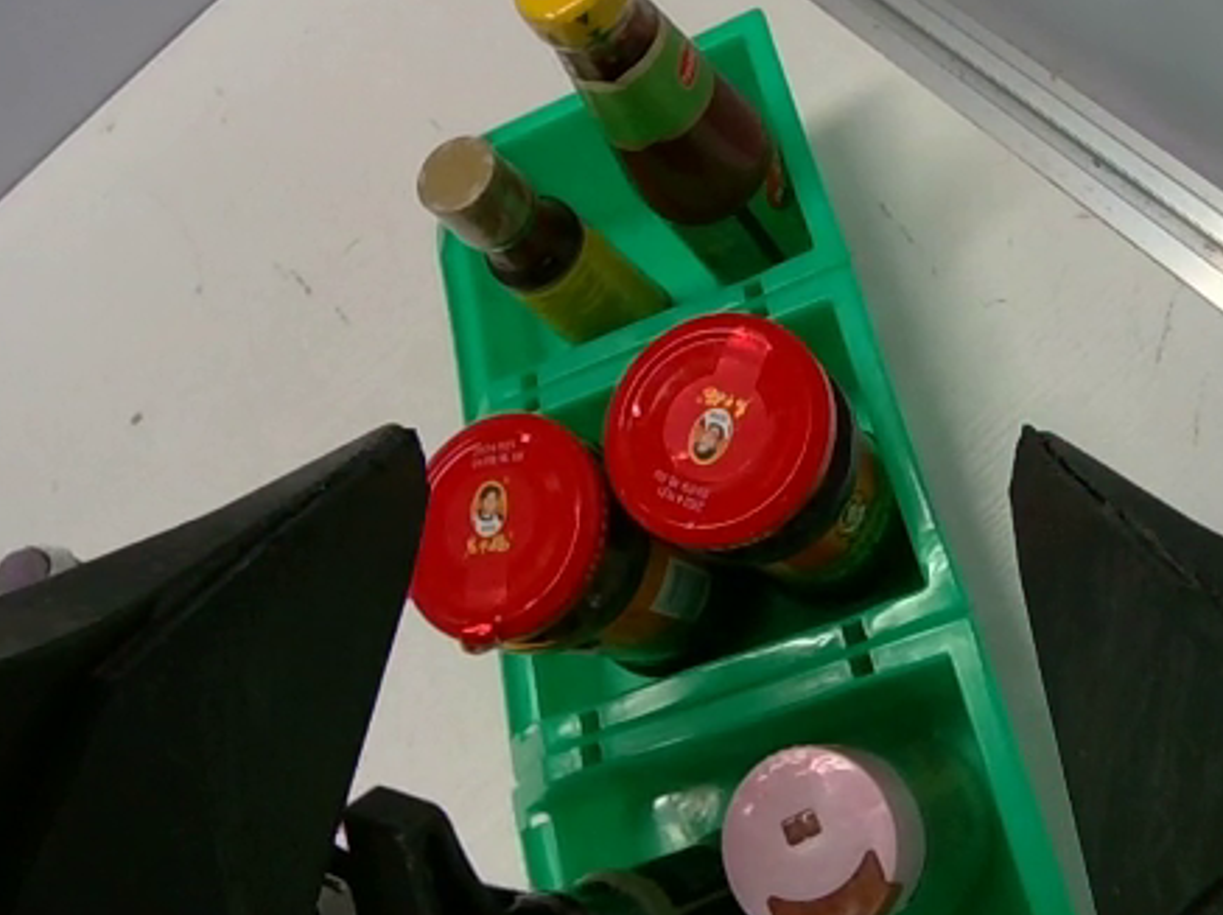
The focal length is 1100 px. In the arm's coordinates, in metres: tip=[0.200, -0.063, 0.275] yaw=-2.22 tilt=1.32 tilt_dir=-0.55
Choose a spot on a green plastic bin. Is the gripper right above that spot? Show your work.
Green plastic bin: pixel (628, 759)
Spot straight below the gripper: (964, 646)
Error right in the picture ≈ -0.105 m
Error up in the picture ≈ -0.031 m
Picture right, in the arm's axes = (cos(yaw), sin(yaw)) = (cos(-2.22), sin(-2.22)) = (-0.605, -0.797)
Picture up, in the arm's axes = (-sin(yaw), cos(yaw)) = (0.797, -0.605)
Move = error right × picture right + error up × picture up = -0.105 × (-0.605, -0.797) + (-0.031) × (0.797, -0.605) = (0.039, 0.102) m
New position = tip + move = (0.200, -0.063) + (0.039, 0.102) = (0.239, 0.039) m
Distance to move = √(0.039² + 0.102²) = 0.109 m
Lined up (within 0.02 m)? 0.109 ≥ 0.02, so no
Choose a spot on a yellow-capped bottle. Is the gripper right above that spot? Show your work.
Yellow-capped bottle: pixel (695, 149)
Spot straight below the gripper: (964, 646)
Error right in the picture ≈ -0.071 m
Error up in the picture ≈ 0.155 m
Picture right, in the arm's axes = (cos(yaw), sin(yaw)) = (cos(-2.22), sin(-2.22)) = (-0.605, -0.797)
Picture up, in the arm's axes = (-sin(yaw), cos(yaw)) = (0.797, -0.605)
Move = error right × picture right + error up × picture up = -0.071 × (-0.605, -0.797) + 0.155 × (0.797, -0.605) = (0.166, -0.037) m
New position = tip + move = (0.200, -0.063) + (0.166, -0.037) = (0.366, -0.100) m
Distance to move = √(0.166² + (-0.037)²) = 0.170 m
Lined up (within 0.02 m)? 0.170 ≥ 0.02, so no
